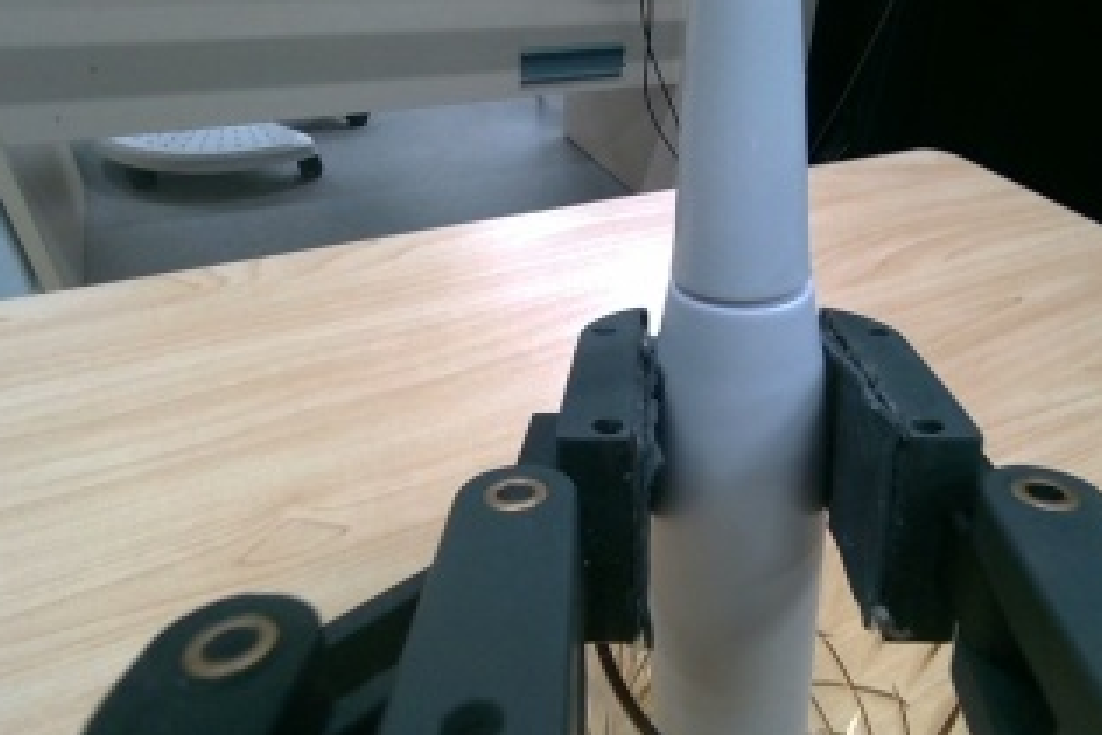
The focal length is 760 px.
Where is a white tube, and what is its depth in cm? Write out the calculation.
Location: (739, 526)
Edges: (662, 332), (816, 332)
Span in pixels = 816 - 662 = 154 px
Real span ≈ 1.9 cm
Depth = focal length * real span / span in pixels = 760 * 1.9 / 154 = 9.4 cm
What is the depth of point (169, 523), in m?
0.237
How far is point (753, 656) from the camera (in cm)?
10.0
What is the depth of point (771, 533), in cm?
9.4
